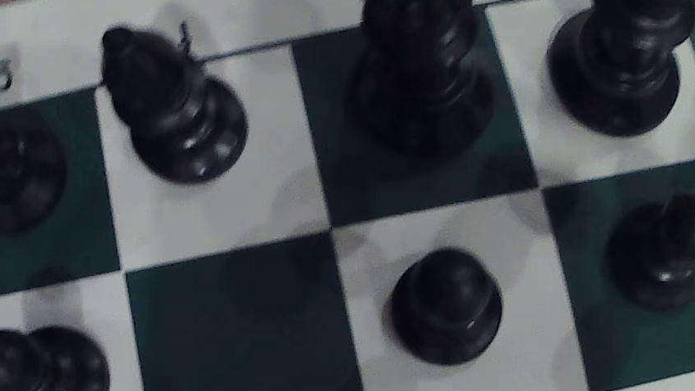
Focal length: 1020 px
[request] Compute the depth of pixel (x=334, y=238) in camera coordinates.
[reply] Roughly 175 millimeters from the viewpoint.
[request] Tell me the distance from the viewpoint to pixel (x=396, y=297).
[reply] Depth: 168 millimeters.
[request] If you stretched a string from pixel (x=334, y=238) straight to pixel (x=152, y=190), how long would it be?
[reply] ~34 millimeters
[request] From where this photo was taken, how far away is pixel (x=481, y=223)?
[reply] Close to 173 millimeters.
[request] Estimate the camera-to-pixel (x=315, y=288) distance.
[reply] I'd say 173 millimeters.
